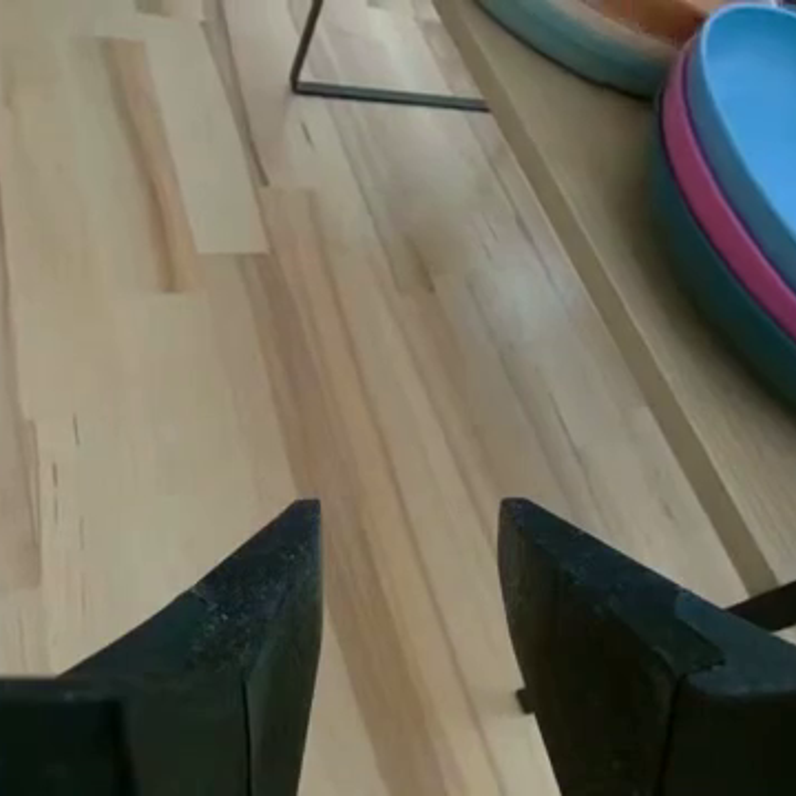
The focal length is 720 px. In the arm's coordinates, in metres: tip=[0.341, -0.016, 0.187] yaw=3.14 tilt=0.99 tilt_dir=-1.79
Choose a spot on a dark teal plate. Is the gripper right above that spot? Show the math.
Dark teal plate: at (755, 332)
Going straight down, the gripper lands at: (215, 739)
Gap right in the picture ≈ 0.127 m
Gap up in the picture ≈ 0.093 m
Picture right, in the arm's axes = (cos(yaw), sin(yaw)) = (cos(3.14), sin(3.14)) = (-1.000, 0.002)
Picture up, in the arm's axes = (-sin(yaw), cos(yaw)) = (-0.002, -1.000)
Move = gap right × picture right + gap up × picture up = 0.127 × (-1.000, 0.002) + 0.093 × (-0.002, -1.000) = (-0.127, -0.093) m
New position = tip + move = (0.341, -0.016) + (-0.127, -0.093) = (0.214, -0.109) m
Distance to move = √((-0.127)² + (-0.093)²) = 0.157 m
Lined up (within 0.02 m)? 0.157 ≥ 0.02, so no
